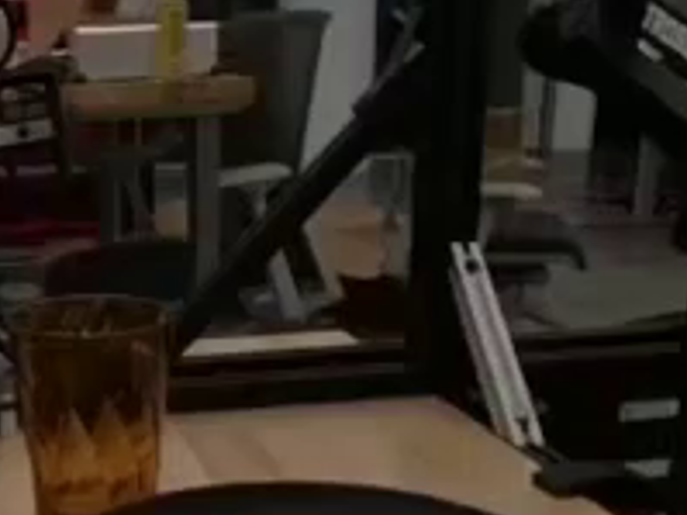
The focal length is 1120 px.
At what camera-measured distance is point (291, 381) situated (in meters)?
0.793

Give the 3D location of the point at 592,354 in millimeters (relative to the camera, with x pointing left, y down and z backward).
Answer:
(-166, 71, -847)

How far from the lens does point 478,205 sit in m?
0.804

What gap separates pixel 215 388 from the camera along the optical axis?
775 mm

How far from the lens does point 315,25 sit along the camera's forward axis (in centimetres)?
254.4

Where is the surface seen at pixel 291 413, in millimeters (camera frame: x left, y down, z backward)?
(36, 105, -765)

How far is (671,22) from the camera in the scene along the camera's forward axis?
0.912 meters

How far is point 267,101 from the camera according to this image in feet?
8.169

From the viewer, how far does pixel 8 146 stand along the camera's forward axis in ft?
1.834

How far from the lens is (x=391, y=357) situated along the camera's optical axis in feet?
2.766

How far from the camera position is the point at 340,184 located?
81.6cm
